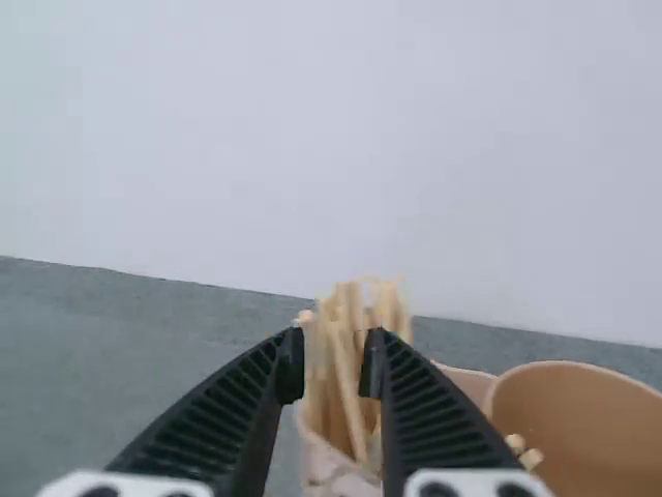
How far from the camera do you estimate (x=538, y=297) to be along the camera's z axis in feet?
1.771

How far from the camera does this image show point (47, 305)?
18.20 inches

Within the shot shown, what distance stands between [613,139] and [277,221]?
1.157 ft

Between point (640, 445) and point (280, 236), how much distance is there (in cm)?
40.5

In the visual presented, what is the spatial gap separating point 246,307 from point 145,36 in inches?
11.36

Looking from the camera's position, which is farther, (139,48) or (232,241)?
(232,241)

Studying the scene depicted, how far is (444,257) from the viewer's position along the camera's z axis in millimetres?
529

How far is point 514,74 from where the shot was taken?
43.6 centimetres

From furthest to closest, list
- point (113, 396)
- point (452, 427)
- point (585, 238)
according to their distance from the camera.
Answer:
point (585, 238)
point (113, 396)
point (452, 427)

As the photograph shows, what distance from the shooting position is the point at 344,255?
1.770ft

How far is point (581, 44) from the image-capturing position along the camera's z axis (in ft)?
1.373

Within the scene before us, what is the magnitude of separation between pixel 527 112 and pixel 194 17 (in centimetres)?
32.6

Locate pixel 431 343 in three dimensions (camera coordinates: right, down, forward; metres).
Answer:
(0.097, 0.101, 0.499)

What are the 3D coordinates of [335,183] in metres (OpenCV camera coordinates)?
(-0.006, -0.070, 0.502)

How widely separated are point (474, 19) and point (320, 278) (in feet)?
1.021

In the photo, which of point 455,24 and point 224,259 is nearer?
point 455,24

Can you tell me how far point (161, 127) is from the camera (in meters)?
0.492

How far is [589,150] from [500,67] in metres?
0.123

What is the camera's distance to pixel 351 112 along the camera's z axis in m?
0.466

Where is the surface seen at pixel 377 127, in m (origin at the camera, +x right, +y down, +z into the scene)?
(0.036, -0.122, 0.470)

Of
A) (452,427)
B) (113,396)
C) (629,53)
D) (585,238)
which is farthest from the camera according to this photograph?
(585,238)

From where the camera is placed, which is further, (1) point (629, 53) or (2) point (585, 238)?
(2) point (585, 238)

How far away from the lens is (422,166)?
485mm
